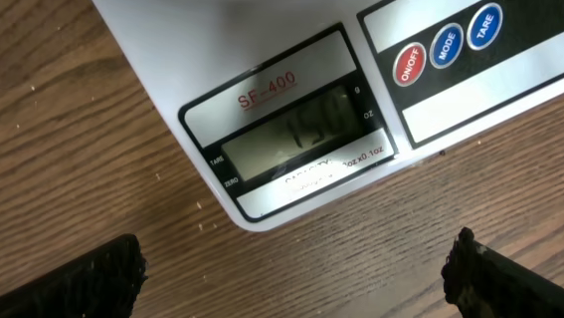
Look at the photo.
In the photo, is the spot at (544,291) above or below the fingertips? below
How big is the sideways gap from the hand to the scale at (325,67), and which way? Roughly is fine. right 1 centimeter
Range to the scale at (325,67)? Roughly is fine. approx. 12 centimeters
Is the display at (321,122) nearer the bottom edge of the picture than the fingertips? no
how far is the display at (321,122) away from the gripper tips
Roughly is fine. approx. 5 centimeters
